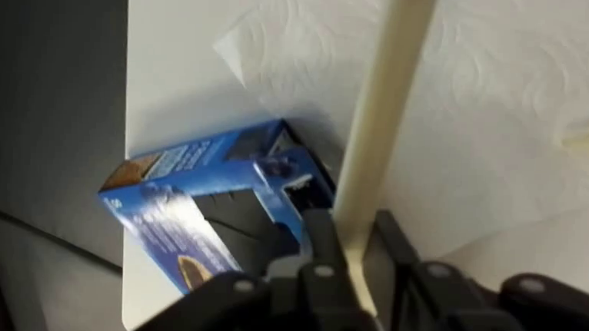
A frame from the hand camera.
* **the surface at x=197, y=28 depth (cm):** 30.3
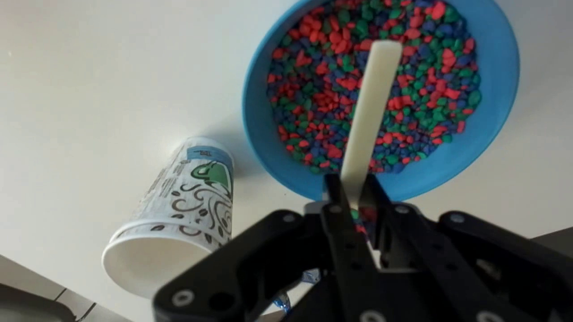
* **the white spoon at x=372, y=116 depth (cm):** 14.1
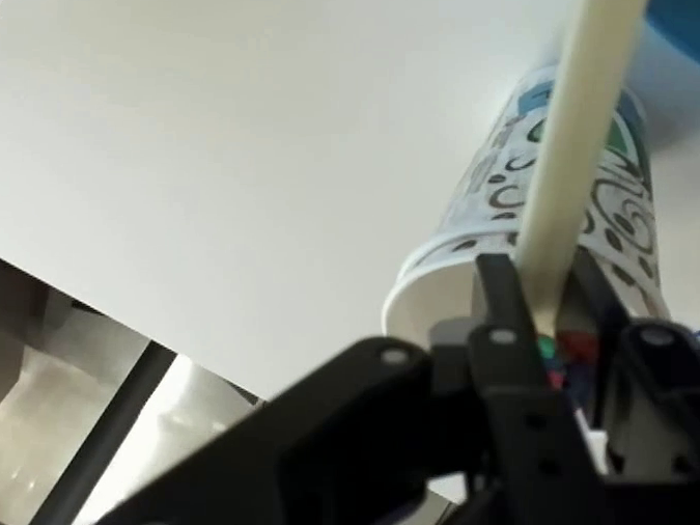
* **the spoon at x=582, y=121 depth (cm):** 13.7
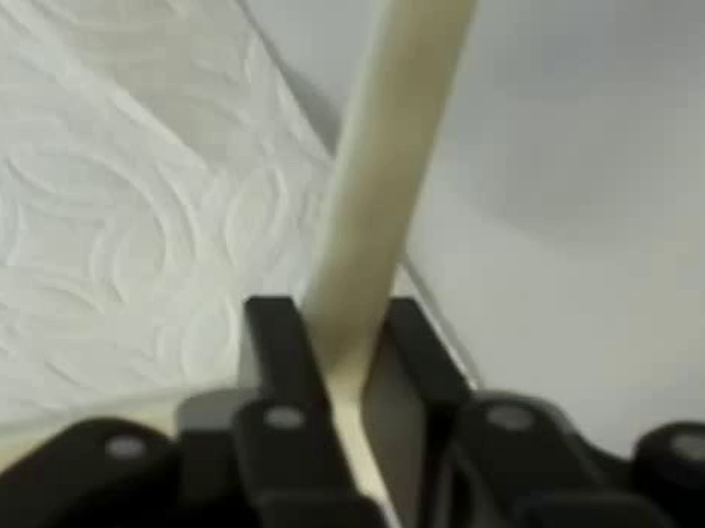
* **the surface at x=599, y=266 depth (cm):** 22.8
